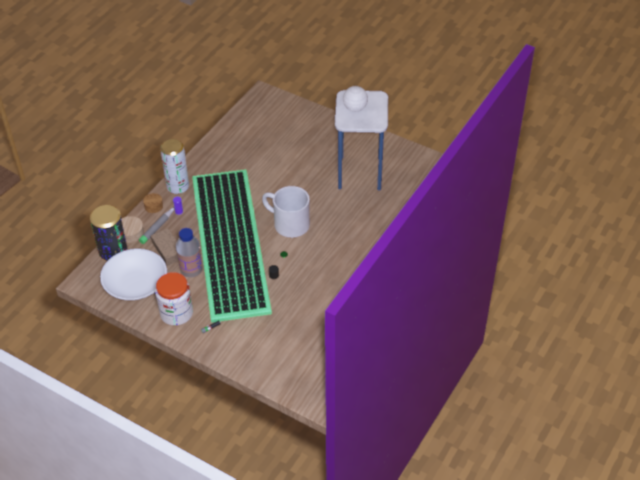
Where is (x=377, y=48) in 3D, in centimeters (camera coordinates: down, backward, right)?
(-69.6, -399.3, 20.9)

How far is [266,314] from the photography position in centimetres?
235.1

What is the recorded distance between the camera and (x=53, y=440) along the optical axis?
2128 mm

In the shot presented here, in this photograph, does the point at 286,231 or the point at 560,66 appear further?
the point at 560,66

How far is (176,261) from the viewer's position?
96.55 inches

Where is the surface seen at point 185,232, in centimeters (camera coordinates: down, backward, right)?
(-1.6, -235.2, -28.8)

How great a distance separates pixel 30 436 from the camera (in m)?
2.186

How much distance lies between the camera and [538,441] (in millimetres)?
2907

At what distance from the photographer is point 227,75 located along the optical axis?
390.1 centimetres

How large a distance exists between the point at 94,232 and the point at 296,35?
6.079ft

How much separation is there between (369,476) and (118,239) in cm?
79.2

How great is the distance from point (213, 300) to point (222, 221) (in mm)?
229

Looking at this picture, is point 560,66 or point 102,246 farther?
point 560,66

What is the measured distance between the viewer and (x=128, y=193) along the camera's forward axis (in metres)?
3.521

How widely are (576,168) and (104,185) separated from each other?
153.2 cm

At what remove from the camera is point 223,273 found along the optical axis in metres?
2.409

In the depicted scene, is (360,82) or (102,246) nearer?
(102,246)
